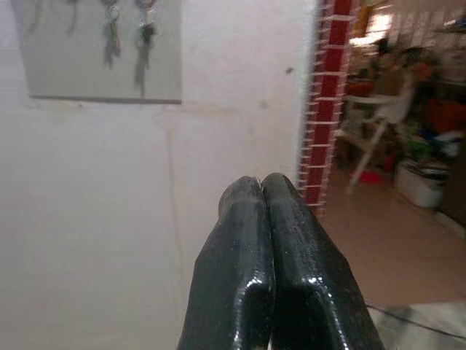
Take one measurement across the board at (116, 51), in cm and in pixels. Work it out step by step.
Real size ≈ 30.6 cm
Endpoints: (20, 51), (180, 51)
Size in the image = 180 − 20 = 160 px
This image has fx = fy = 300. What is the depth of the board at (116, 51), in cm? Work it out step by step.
Depth = focal length × real size ÷ size in the image = 300 × 30.6 ÷ 160 = 57.4 cm
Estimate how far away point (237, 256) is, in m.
0.060
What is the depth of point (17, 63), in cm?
58.9
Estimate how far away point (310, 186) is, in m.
0.785
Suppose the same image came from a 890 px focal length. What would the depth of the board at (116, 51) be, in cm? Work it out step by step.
Depth = focal length × real size ÷ size in the image = 890 × 30.6 ÷ 160 = 170.2 cm
